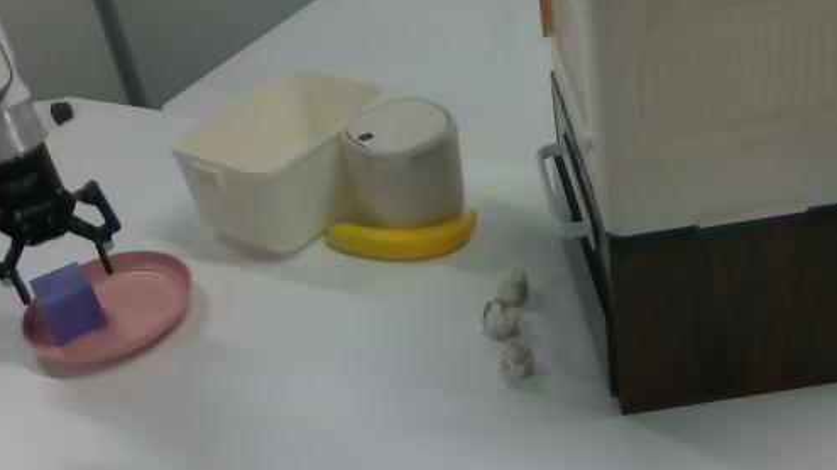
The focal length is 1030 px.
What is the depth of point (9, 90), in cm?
105.5
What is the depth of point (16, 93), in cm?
106.2
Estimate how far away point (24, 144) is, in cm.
106.9
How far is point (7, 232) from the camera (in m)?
1.114
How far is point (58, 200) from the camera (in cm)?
112.4
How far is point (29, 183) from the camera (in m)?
1.084
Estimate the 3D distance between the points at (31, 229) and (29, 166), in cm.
7.9
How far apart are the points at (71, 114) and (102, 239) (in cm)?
14.3
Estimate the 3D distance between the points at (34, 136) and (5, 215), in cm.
9.9
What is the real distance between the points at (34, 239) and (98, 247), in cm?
6.7
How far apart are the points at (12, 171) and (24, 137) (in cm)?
3.8
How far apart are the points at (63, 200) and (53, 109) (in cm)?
10.0
